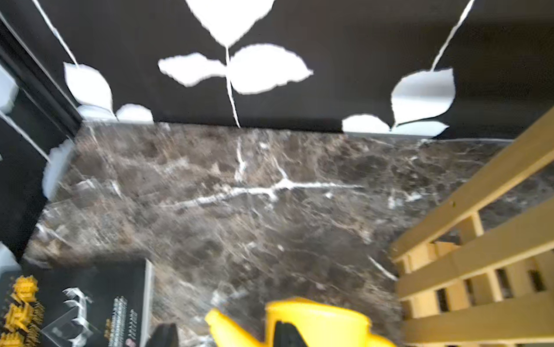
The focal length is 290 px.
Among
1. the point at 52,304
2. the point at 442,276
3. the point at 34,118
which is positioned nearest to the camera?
the point at 442,276

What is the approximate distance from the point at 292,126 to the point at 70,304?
14.95 inches

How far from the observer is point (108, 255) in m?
0.367

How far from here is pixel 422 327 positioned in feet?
1.001

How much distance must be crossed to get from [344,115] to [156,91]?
27.9 centimetres

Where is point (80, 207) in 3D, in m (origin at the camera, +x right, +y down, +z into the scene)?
(-0.295, 0.048, 0.397)

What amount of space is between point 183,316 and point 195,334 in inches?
0.94

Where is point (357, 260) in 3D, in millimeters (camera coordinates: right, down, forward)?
(92, 97, 376)

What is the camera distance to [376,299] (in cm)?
35.8

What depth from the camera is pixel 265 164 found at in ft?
1.423

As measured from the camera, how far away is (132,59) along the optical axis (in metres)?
0.371

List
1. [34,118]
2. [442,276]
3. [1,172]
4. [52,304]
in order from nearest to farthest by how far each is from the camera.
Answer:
[442,276]
[52,304]
[1,172]
[34,118]

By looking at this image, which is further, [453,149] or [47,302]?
[453,149]

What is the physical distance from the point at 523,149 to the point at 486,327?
10.9 cm

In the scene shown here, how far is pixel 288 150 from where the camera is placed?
1.458 ft

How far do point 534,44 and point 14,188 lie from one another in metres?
0.658

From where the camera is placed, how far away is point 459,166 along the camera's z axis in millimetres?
436

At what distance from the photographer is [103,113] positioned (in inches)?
18.23

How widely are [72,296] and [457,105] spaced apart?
0.537 m

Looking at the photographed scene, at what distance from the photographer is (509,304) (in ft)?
0.659

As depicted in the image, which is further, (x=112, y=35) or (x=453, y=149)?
(x=453, y=149)

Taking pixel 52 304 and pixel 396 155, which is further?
pixel 396 155

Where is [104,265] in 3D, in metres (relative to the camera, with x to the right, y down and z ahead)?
(-0.221, 0.110, 0.344)
